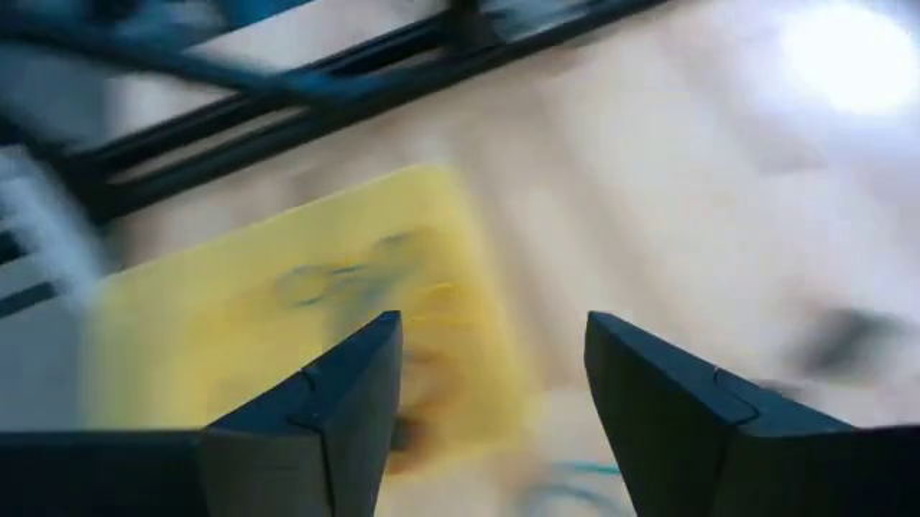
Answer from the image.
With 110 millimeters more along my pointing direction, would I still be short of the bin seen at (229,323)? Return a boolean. true
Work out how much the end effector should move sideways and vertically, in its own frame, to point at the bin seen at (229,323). left 191 millimeters, then down 121 millimeters
